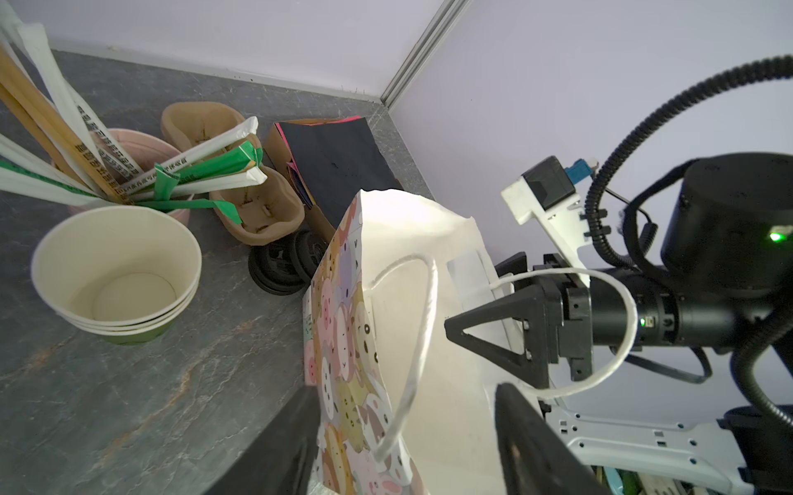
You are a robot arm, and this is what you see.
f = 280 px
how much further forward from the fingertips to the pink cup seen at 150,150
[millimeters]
About 227 millimeters along the axis.
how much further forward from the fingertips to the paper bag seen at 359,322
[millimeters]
About 89 millimeters along the axis.
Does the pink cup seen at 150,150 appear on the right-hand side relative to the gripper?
Nope.
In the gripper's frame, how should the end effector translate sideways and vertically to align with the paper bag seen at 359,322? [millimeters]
Aligning the claw with the paper bag seen at 359,322 in the tool frame takes 28 millimeters to the left and 46 millimeters down.
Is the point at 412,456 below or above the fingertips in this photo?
The point at 412,456 appears below the fingertips in the photo.
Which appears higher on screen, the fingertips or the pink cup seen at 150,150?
The pink cup seen at 150,150 is higher in the camera image.
